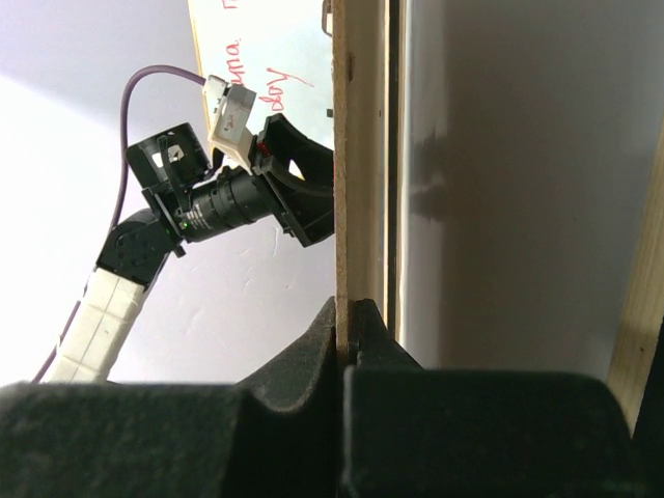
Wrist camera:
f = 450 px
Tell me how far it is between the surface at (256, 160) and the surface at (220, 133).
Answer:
40 mm
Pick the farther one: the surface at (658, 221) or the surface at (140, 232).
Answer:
the surface at (140, 232)
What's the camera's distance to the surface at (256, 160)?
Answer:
436 mm
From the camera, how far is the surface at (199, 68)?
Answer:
826 mm
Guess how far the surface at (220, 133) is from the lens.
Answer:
420 mm
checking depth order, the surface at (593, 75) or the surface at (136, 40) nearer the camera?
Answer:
the surface at (593, 75)
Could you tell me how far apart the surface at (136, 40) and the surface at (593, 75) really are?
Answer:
888 mm
